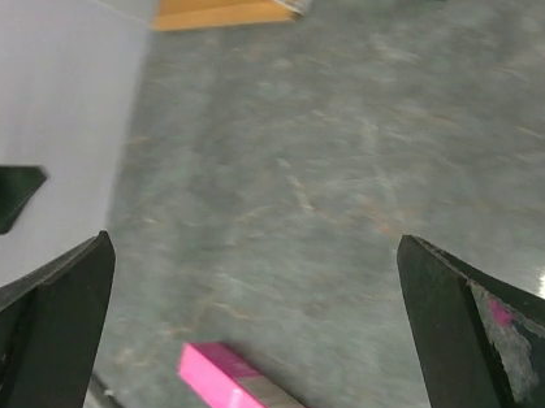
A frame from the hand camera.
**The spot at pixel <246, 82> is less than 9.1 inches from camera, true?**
No

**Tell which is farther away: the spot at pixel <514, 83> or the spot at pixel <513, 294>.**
The spot at pixel <514, 83> is the farther one.

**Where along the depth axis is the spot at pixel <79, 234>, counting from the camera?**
Approximately 31.0 inches.

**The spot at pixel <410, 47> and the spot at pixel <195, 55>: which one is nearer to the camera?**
I'd say the spot at pixel <410, 47>.

